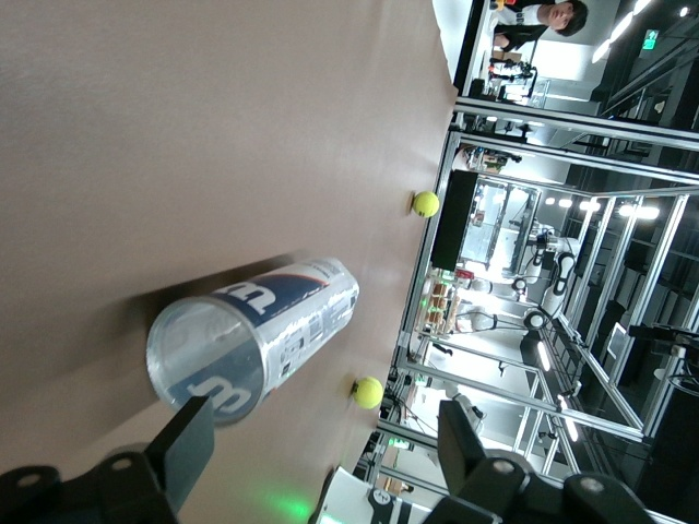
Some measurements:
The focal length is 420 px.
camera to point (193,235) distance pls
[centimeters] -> I'd say 25.9 centimeters.
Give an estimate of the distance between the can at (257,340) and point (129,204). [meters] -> It's about 0.094 meters.
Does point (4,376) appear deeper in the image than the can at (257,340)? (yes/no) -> No.
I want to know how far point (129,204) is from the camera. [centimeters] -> About 20.4 centimeters from the camera.
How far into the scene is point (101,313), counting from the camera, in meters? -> 0.204 meters, roughly.
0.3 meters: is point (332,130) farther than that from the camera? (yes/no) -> Yes.
